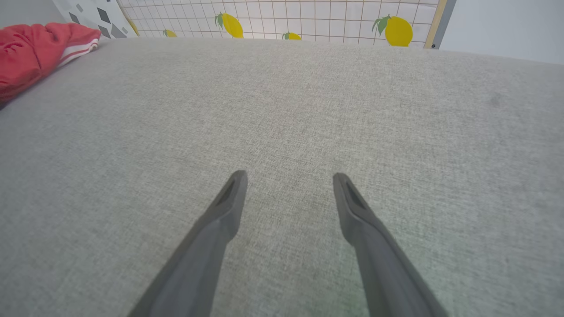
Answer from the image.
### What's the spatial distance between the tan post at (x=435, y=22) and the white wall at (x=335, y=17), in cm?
28.9 centimeters

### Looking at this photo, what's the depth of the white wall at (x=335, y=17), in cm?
69.0 centimeters

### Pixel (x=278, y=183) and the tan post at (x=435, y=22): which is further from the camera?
the tan post at (x=435, y=22)

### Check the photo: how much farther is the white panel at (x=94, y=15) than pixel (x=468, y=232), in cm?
95.3 centimeters

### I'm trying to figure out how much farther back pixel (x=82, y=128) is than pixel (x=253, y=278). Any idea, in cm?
9.1 centimeters

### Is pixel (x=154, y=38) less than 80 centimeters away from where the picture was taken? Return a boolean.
true

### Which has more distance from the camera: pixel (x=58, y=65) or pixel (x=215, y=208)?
pixel (x=58, y=65)

